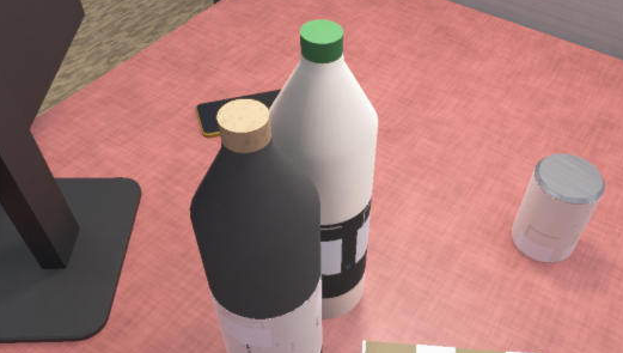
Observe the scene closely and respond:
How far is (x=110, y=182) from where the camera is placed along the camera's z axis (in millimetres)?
731

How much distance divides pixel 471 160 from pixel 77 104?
1.805ft

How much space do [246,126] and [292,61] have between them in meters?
0.60

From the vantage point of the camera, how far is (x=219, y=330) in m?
0.59

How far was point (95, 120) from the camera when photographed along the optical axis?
82.8 cm

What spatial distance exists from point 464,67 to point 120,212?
1.809 feet

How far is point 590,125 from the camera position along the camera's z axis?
2.656 ft

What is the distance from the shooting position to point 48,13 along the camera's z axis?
0.68 meters

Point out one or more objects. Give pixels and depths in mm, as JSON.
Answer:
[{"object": "can", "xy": [556, 207], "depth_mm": 577}, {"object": "bottle", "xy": [331, 156], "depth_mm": 434}]

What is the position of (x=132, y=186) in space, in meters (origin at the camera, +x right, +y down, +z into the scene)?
(-0.214, 0.013, 0.726)

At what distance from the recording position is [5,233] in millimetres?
678

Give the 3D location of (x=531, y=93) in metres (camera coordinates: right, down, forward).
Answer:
(0.334, -0.126, 0.861)

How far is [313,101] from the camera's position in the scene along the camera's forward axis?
16.61 inches

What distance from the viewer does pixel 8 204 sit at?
56.9cm

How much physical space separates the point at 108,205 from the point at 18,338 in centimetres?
17.7
